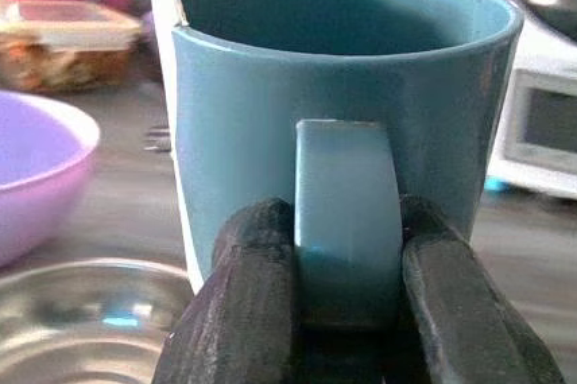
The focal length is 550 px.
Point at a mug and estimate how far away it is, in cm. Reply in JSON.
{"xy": [336, 92], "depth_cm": 8.5}
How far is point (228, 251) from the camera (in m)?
0.075
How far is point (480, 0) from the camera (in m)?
0.134
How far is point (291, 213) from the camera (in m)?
0.090
